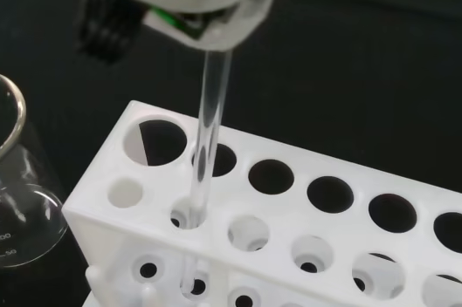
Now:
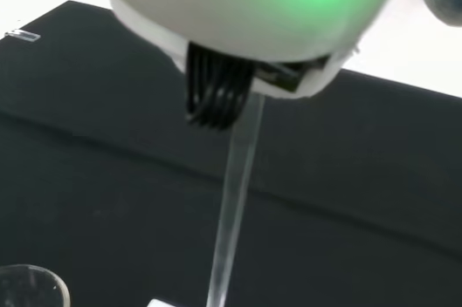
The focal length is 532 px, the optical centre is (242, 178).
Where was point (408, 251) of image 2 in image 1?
[453, 35]
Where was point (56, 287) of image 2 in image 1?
[9, 93]
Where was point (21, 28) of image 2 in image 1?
out of view
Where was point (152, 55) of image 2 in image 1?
out of view
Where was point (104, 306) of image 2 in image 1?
[95, 122]
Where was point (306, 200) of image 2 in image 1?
out of view
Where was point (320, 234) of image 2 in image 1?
[345, 24]
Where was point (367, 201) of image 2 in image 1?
out of view
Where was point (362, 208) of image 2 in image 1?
out of view
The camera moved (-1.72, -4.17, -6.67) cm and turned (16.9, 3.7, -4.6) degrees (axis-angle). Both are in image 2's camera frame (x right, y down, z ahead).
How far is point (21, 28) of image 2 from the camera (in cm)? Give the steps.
Match in image 1: out of view, so can't triangulate
Estimated depth ≈ 78.9 cm
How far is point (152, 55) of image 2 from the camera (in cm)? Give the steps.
Match in image 1: out of view, so can't triangulate
Estimated depth ≈ 77.3 cm
